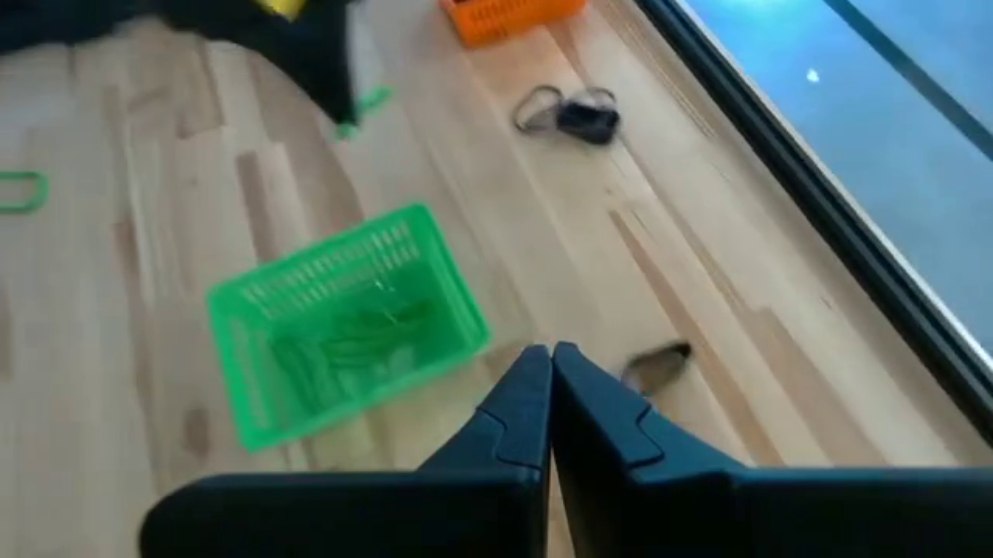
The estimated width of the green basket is 15.1 cm.
